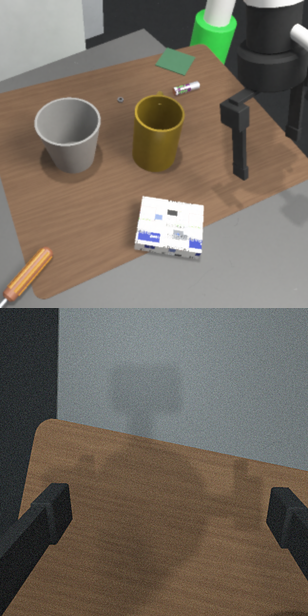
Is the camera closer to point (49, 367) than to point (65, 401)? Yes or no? no
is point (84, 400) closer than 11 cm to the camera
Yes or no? no
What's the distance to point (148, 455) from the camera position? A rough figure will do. Somewhere near 21 cm.
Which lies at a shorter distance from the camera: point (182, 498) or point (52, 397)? Point (182, 498) is in front.
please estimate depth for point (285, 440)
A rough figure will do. Around 19 cm.
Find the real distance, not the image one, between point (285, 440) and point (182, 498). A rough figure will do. Just about 8 cm.
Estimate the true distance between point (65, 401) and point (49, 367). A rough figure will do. Close to 112 cm.
